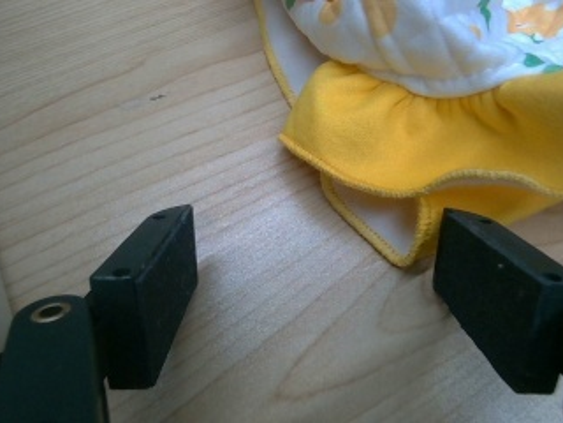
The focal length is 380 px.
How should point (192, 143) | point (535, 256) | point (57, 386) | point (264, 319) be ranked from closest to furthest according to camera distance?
point (57, 386) < point (535, 256) < point (264, 319) < point (192, 143)

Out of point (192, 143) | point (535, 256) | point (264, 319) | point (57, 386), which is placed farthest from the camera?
point (192, 143)

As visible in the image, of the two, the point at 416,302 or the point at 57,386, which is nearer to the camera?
the point at 57,386

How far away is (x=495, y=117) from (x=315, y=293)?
66mm

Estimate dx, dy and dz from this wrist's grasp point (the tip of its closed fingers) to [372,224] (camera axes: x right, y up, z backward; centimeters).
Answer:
(1.7, 0.3, -0.1)

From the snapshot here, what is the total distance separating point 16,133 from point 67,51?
42mm

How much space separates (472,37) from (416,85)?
18 mm

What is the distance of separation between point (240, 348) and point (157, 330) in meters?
0.034

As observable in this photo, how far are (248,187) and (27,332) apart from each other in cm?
7.5

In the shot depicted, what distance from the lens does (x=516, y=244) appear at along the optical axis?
7.3 cm

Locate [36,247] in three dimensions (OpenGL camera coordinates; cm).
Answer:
(-7.1, -1.0, -10.9)

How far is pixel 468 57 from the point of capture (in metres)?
0.095

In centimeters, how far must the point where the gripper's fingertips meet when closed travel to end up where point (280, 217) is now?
1.1

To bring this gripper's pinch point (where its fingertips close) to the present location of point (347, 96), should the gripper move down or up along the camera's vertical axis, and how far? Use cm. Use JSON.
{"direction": "up", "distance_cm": 4.0}

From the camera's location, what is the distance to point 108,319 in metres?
0.063

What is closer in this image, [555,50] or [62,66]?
[555,50]

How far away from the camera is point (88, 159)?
0.408 feet

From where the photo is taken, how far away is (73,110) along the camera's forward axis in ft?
0.442

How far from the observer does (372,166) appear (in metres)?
0.106

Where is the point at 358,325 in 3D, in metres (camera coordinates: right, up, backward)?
(0.020, -0.030, -0.101)

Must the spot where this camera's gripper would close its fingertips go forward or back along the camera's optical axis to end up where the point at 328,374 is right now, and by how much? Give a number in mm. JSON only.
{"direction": "back", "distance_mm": 18}

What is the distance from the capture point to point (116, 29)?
0.515ft

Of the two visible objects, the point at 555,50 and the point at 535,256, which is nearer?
the point at 535,256

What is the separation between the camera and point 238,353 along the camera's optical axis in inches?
3.81

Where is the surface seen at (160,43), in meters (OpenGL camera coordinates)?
(-0.049, 0.068, -0.153)

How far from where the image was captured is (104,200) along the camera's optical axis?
0.384ft

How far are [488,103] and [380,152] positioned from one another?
30 mm
